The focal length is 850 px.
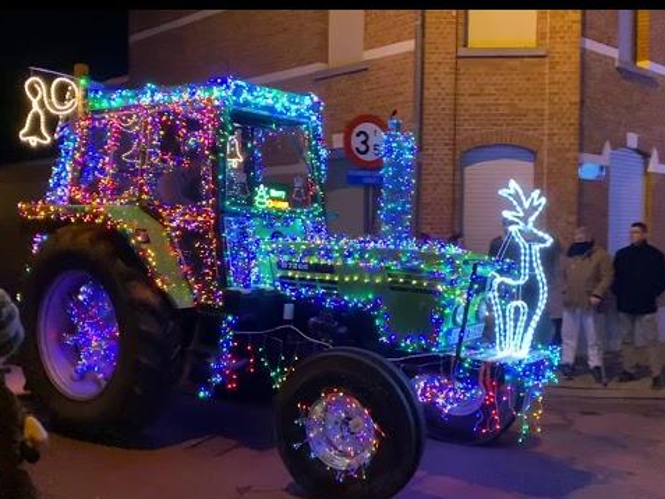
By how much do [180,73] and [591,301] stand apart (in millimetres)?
9868

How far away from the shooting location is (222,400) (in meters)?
8.16

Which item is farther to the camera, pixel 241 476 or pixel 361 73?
pixel 361 73

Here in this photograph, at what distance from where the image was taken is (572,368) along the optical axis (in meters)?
10.9

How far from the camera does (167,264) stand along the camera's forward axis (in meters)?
6.53

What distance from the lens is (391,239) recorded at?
264 inches

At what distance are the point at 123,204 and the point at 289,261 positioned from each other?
148cm

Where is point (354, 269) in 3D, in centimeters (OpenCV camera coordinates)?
(16, 15, 620)

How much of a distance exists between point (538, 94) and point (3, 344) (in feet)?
35.2

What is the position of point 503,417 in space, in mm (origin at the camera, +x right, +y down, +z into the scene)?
(1405, 1377, 6995)

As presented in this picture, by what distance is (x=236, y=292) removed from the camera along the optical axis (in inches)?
252

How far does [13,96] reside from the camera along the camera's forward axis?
25.2 m

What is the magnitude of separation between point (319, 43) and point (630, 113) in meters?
5.15

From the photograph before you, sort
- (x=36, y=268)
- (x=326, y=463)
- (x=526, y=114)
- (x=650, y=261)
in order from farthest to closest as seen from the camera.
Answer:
1. (x=526, y=114)
2. (x=650, y=261)
3. (x=36, y=268)
4. (x=326, y=463)

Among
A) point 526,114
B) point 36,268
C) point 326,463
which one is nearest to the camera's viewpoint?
point 326,463

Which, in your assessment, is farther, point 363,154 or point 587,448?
point 363,154

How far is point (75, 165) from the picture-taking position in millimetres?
7267

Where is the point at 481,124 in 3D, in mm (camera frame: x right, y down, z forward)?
(2196, -1838, 12624)

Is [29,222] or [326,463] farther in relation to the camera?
[29,222]

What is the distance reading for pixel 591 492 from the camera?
6.07m

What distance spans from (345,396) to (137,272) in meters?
2.07

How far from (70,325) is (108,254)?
43.5 inches

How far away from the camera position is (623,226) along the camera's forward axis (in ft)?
45.4
